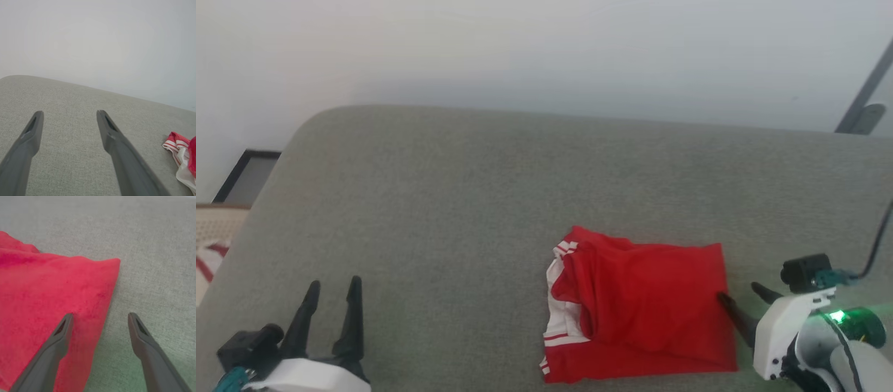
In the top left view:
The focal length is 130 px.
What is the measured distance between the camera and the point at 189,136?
33.6 cm

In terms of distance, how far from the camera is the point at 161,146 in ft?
0.950

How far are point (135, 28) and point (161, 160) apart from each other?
1.362 feet

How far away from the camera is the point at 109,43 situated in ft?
1.619

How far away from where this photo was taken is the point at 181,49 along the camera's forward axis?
0.544 m

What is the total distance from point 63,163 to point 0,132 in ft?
0.415

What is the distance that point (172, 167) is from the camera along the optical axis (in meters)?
0.258

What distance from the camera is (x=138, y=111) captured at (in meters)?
0.372

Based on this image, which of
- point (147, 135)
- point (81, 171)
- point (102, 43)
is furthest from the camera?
point (102, 43)

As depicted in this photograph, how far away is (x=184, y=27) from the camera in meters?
0.507

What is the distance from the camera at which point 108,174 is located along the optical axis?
216mm

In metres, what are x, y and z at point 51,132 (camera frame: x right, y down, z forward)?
(-0.088, 0.064, 0.242)

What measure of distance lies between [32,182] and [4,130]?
10.9cm

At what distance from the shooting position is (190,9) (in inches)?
18.88

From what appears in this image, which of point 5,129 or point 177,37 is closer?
point 5,129

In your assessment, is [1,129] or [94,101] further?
[94,101]

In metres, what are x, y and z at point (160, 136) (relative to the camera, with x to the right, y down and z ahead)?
(0.129, 0.082, 0.312)

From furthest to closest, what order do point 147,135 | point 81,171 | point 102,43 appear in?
point 102,43 > point 147,135 > point 81,171

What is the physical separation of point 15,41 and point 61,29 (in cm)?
17.9

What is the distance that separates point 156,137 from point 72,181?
199 mm

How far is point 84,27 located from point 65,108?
0.306 metres

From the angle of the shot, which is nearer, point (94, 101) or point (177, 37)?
point (94, 101)

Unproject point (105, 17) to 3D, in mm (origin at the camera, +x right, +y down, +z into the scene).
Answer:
(24, -273, 449)
